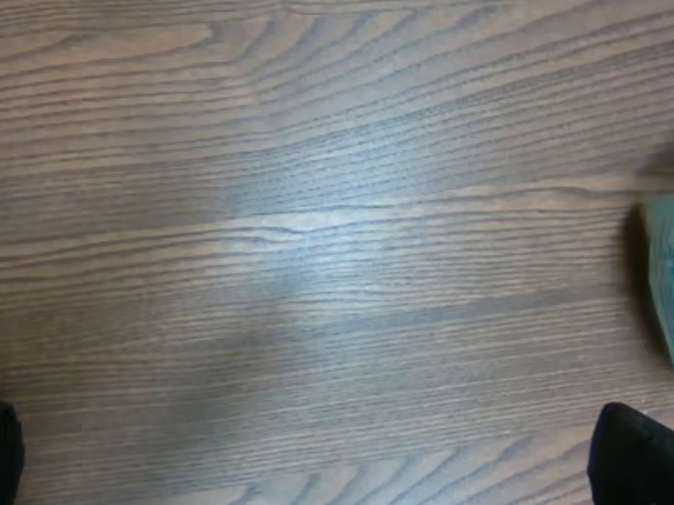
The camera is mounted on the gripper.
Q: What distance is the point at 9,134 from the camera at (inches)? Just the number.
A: 12
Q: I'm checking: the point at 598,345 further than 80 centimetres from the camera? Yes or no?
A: no
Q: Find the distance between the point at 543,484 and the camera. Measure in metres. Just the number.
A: 0.37
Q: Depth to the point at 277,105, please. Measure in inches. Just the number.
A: 13
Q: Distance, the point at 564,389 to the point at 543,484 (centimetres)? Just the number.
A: 6
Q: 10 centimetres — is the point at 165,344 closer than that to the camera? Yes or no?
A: no
